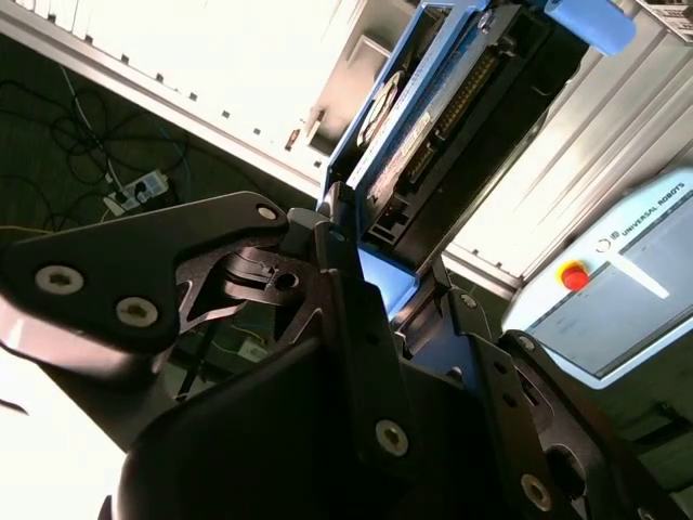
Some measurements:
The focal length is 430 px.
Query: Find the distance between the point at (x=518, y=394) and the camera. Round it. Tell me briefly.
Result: Looks like 0.09 metres.
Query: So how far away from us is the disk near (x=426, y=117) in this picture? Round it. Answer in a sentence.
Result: I'd estimate 0.13 metres.
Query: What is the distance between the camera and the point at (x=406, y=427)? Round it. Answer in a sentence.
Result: I'd estimate 0.07 metres.
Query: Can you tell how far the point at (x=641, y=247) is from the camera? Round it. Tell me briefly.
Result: About 0.52 metres.
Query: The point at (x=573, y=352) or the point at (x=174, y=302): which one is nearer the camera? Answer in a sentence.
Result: The closer one is the point at (x=174, y=302).
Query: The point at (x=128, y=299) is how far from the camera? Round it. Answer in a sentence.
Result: That's 0.07 metres.
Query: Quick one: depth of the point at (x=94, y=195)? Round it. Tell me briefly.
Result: Maybe 1.45 metres.
